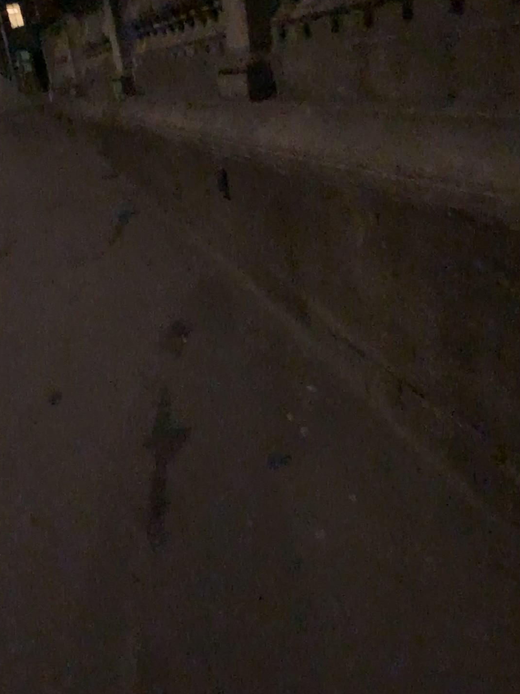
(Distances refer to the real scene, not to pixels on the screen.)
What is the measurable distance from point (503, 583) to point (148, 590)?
0.84m

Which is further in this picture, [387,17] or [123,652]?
[387,17]

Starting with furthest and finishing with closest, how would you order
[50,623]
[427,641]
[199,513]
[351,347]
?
[351,347], [199,513], [50,623], [427,641]

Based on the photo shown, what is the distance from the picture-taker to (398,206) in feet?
6.62

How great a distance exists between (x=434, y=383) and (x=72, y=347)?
181 cm

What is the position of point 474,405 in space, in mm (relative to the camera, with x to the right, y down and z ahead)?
(531, 145, 1900)

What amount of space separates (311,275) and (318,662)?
1.45 m

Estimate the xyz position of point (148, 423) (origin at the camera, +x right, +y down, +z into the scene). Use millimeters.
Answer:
(-381, 262, 2622)

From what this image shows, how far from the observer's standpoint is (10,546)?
82.7 inches

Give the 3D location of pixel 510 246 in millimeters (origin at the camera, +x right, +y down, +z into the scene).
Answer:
(521, -209, 1599)

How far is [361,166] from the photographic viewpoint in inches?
86.1

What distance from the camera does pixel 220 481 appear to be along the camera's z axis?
2.24 meters

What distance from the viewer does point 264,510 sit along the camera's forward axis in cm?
209

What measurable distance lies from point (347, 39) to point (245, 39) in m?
0.88

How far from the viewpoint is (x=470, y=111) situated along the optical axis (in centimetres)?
185

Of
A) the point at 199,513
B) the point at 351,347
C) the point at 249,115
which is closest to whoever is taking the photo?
the point at 199,513

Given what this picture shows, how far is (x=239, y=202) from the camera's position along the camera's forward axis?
3.41 m

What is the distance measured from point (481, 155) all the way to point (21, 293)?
298cm

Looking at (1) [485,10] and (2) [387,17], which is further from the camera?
(2) [387,17]

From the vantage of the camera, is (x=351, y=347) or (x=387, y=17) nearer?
(x=387, y=17)

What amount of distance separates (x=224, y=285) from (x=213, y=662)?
227 cm

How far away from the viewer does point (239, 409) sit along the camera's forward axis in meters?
2.62

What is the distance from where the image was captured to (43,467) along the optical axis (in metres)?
2.46
